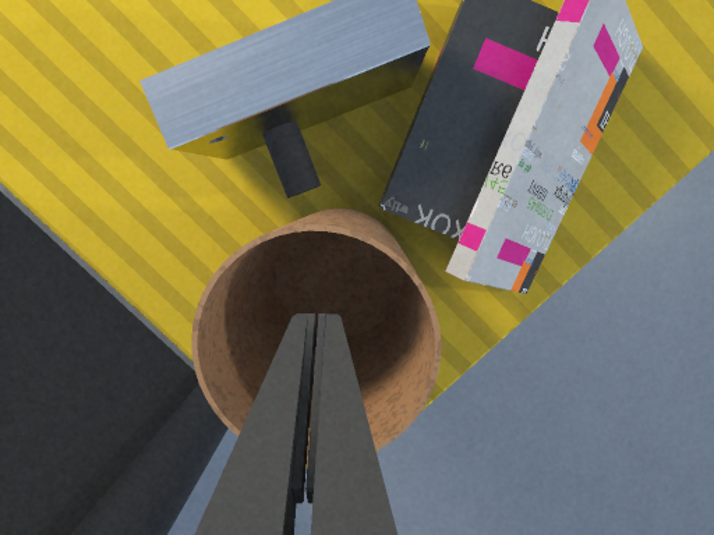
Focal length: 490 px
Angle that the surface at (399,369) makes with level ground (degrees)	90
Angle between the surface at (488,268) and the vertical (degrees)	41
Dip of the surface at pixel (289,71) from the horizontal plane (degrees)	0
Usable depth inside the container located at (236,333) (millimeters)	137
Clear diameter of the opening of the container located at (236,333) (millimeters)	80
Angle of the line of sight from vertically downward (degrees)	10
